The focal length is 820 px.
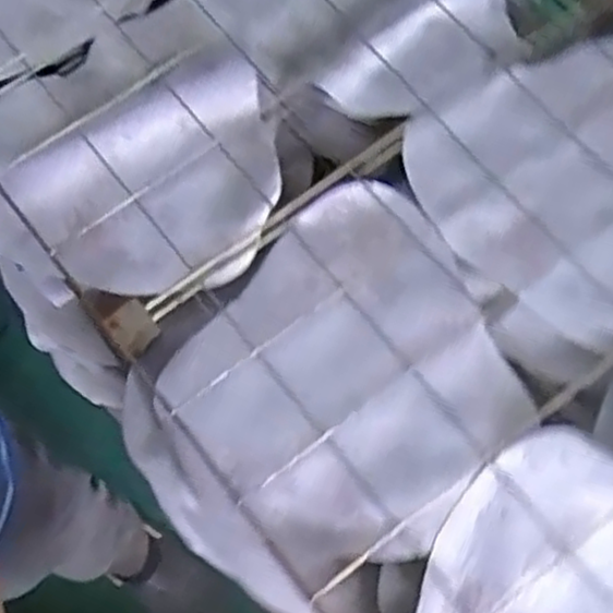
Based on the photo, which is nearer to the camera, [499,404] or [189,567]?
[499,404]

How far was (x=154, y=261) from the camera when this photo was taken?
76.6cm

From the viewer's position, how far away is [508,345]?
2.657 feet

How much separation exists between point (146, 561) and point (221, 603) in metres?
0.14

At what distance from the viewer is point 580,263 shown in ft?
2.53

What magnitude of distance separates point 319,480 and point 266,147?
1.106 ft

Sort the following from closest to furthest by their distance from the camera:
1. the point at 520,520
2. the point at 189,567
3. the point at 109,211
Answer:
the point at 520,520 → the point at 109,211 → the point at 189,567

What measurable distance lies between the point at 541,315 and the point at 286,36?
0.39 meters

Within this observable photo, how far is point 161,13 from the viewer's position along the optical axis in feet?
2.94

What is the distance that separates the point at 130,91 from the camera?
863mm

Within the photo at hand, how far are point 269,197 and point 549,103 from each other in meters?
0.29

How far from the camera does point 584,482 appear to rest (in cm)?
70.0

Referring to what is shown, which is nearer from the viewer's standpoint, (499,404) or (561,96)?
(499,404)

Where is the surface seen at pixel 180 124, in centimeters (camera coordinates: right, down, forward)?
(-12.5, -18.0, 82.8)

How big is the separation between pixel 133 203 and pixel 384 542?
0.40 meters

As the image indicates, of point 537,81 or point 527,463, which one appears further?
point 537,81

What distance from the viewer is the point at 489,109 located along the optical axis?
0.81 m

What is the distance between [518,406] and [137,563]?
813 mm

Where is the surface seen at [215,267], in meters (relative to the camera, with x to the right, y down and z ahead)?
(-0.085, -0.036, 0.767)

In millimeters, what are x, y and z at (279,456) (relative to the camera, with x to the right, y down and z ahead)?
(-23, 130, 700)

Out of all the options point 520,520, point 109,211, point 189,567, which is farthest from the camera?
point 189,567

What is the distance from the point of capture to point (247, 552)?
0.72m

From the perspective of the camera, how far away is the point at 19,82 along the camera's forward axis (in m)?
0.84
